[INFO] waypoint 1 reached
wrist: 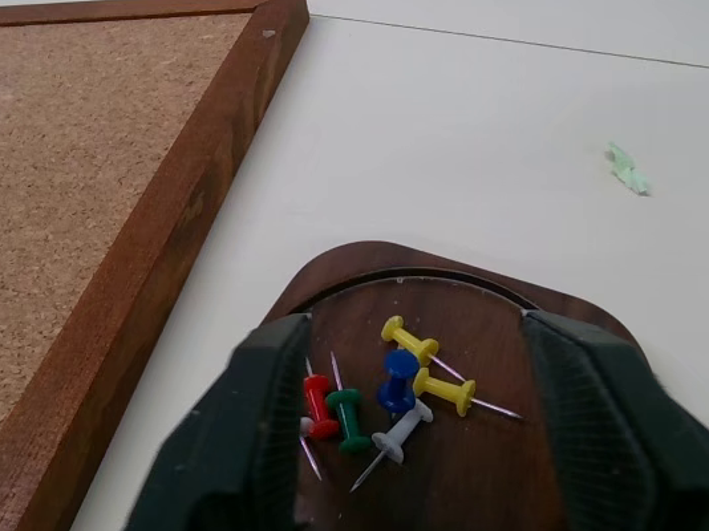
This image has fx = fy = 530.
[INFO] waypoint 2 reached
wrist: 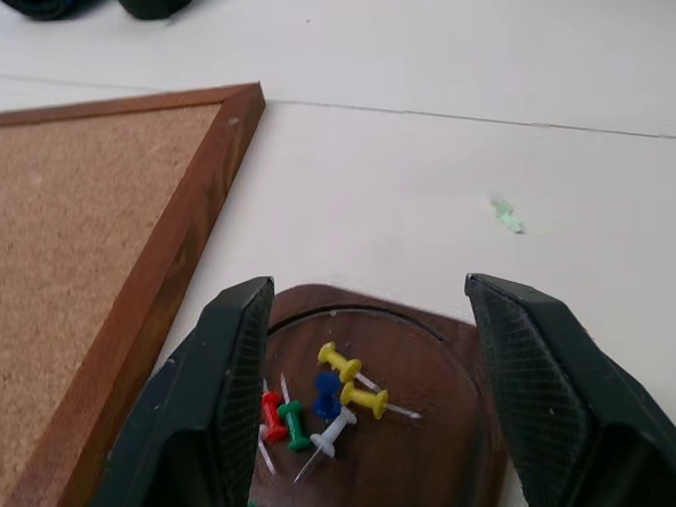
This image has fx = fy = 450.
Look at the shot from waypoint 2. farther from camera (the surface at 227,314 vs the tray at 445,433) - The tray at 445,433
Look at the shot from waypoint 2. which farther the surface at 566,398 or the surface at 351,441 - The surface at 351,441
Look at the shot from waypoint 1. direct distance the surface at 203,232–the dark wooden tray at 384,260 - 6.6 centimeters
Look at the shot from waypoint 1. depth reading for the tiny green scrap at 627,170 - 17.3 centimeters
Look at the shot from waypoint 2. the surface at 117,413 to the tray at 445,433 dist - 11.0 centimeters
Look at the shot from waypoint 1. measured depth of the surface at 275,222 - 17.8 centimeters
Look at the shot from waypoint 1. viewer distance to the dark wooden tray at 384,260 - 15.1 centimeters
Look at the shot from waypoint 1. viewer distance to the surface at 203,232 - 17.7 centimeters
